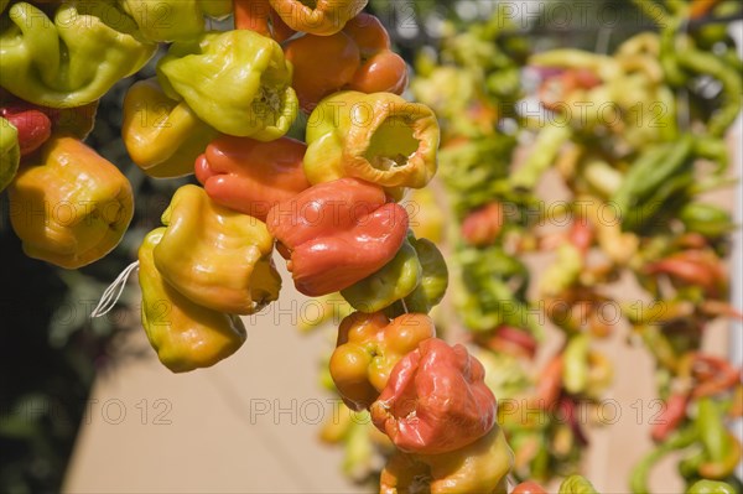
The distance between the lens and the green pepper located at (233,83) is 846 millimetres.
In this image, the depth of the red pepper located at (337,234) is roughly 871 millimetres.
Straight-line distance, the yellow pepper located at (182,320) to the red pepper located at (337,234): 120 millimetres.
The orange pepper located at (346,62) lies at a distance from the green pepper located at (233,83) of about 83 millimetres.
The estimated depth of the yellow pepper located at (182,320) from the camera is 897 millimetres.
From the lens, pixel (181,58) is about 871 millimetres away.
